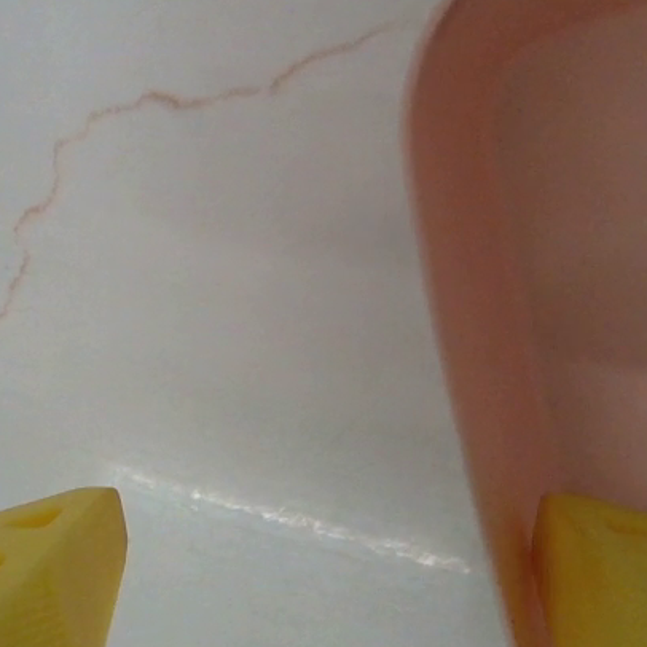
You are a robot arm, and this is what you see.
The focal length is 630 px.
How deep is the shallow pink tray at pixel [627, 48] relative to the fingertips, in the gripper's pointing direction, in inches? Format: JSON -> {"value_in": 1.4}
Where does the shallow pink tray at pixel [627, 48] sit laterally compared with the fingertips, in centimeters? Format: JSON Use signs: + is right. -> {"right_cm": 4.6}
